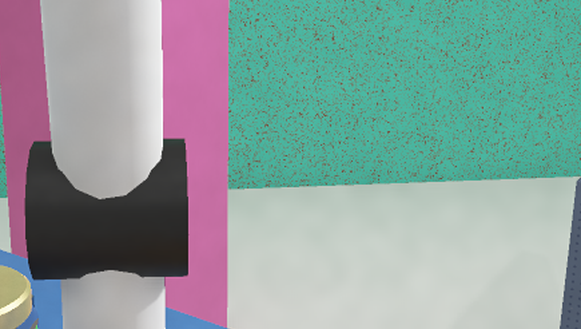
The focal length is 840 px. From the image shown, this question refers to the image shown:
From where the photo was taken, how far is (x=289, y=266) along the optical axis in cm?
251.8

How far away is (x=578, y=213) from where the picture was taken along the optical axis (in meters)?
1.436

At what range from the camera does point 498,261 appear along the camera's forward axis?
8.594 feet

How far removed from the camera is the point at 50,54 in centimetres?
29.9

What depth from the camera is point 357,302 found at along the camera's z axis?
2311 mm

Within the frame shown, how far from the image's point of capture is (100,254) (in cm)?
32.4

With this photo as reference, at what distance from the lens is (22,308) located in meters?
0.418

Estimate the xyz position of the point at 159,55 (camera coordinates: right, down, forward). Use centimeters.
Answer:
(-4.9, -4.1, 31.2)

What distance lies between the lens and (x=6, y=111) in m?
1.742

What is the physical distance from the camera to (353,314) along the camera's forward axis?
2243 millimetres
